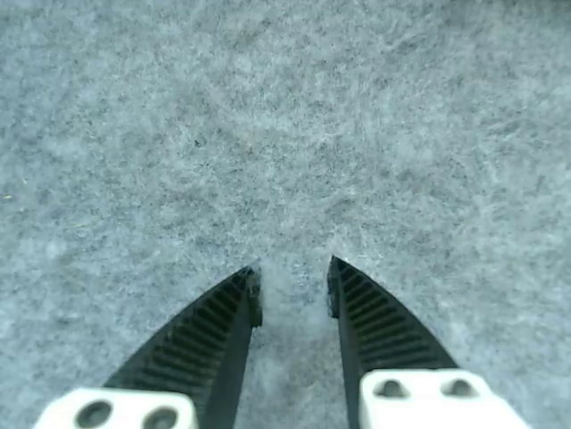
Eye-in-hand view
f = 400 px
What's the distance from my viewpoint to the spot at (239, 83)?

Approximately 13.6 cm

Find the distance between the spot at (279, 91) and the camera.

Approximately 13.5 cm

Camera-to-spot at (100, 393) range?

Approximately 7.2 cm

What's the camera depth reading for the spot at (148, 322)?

Approximately 13.0 cm

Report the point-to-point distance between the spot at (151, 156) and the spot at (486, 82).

Approximately 11.3 cm

